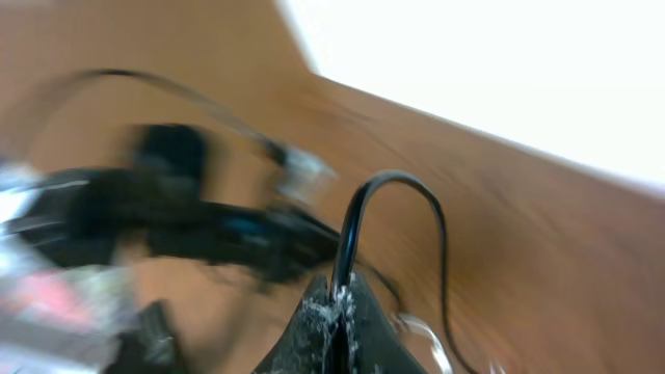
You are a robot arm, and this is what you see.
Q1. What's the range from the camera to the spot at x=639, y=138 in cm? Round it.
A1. 45 cm.

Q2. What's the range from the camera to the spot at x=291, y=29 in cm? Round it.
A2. 103 cm.

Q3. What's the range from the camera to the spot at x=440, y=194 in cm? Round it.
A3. 65 cm.

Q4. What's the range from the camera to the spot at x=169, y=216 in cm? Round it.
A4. 27 cm.

